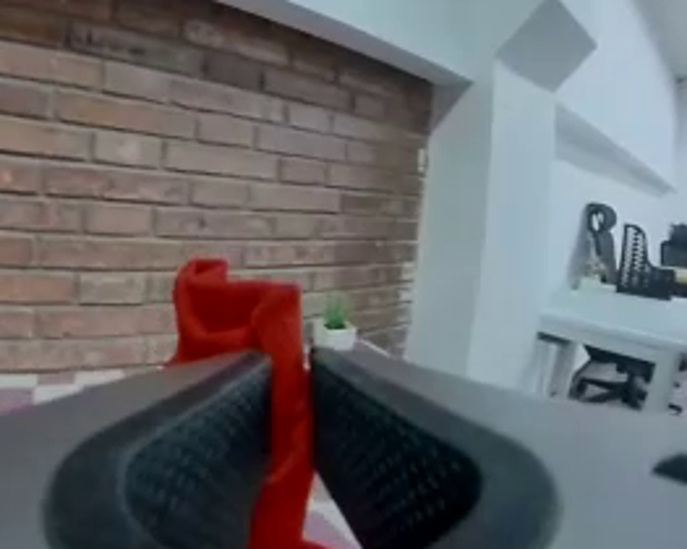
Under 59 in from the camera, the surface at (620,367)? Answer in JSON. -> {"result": false}
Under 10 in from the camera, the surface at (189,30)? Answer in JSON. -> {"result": false}
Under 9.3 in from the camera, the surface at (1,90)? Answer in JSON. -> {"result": false}
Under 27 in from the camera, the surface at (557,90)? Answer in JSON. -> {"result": false}
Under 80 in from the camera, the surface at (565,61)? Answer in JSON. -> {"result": true}
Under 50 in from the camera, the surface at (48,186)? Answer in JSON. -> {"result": true}
